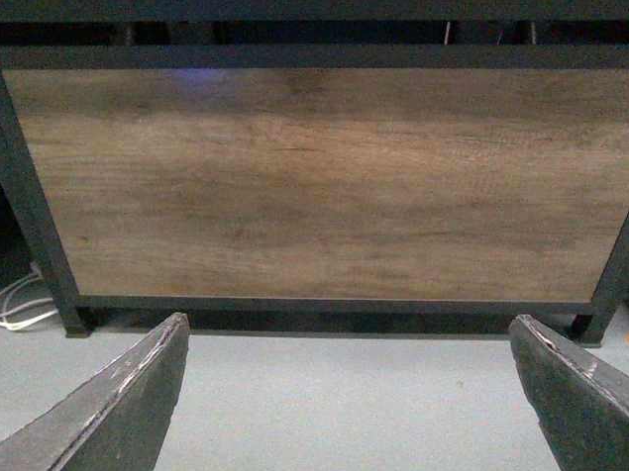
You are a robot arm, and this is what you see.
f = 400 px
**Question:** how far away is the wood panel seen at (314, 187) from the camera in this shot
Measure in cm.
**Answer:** It's 59.8 cm away.

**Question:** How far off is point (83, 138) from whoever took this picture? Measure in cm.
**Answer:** Approximately 56.6 cm.

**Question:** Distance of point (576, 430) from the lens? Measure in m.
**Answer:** 0.077 m from the camera.

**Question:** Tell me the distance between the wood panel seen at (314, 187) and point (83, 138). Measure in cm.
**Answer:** Best guess: 34.2 cm.

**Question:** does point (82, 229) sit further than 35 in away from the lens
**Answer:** No

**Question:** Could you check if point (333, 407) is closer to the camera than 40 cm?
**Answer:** No

